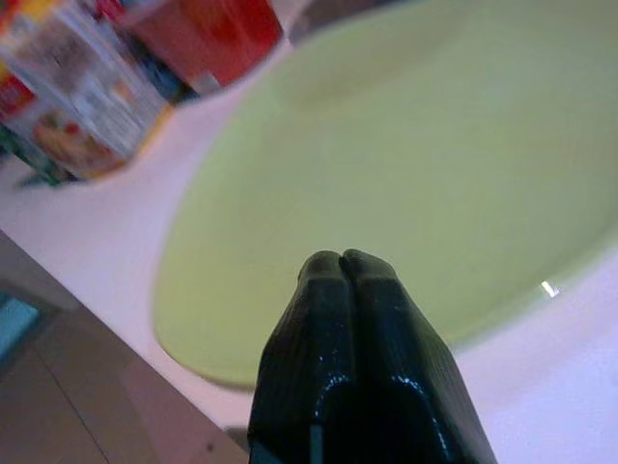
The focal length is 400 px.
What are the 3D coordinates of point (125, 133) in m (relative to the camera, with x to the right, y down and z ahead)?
(-0.161, -0.086, 0.337)

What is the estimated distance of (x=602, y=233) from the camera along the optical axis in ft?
0.333

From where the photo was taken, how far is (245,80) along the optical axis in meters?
0.333

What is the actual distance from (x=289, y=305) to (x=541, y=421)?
0.068 metres

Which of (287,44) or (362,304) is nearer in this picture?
(362,304)

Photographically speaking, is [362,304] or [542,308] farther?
[542,308]

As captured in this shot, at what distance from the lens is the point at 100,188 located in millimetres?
345

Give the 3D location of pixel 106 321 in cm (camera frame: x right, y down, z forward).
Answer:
(-11.0, 4.8, 21.0)

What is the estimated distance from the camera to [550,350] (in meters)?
0.098

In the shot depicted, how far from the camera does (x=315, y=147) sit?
205mm

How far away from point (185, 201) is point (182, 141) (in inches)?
4.85

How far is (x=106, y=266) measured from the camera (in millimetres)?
249

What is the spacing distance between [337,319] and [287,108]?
7.61 inches

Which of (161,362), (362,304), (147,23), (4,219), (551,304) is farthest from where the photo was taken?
(4,219)

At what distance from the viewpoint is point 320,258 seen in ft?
0.314

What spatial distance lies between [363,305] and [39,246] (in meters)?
0.358

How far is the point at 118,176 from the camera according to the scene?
34.3 centimetres

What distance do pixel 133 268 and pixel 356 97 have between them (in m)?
0.163

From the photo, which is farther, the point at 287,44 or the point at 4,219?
the point at 4,219

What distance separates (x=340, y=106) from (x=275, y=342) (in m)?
0.174

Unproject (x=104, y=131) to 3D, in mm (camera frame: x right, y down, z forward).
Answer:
(-171, -84, 322)

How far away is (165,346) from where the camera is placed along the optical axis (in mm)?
152

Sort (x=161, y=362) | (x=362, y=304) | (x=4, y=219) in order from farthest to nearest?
(x=4, y=219), (x=161, y=362), (x=362, y=304)
